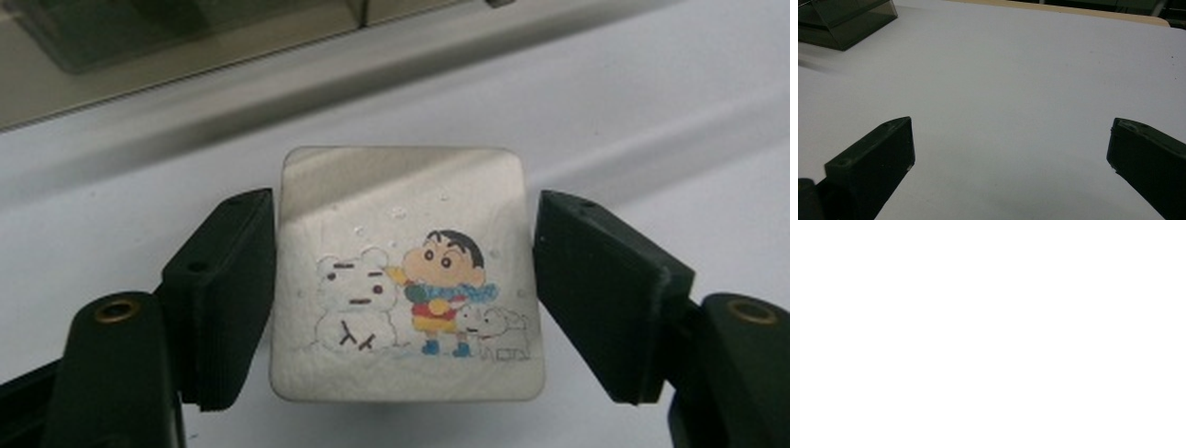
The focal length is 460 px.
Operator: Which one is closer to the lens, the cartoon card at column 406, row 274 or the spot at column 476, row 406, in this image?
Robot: The cartoon card at column 406, row 274.
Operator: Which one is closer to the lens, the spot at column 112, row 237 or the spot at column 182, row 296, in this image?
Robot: The spot at column 182, row 296.
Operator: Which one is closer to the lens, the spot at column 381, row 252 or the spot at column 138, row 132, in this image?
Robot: The spot at column 381, row 252.
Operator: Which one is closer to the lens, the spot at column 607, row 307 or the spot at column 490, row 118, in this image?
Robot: The spot at column 607, row 307.
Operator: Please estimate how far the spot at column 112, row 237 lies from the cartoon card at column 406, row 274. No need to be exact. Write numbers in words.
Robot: Ten centimetres.
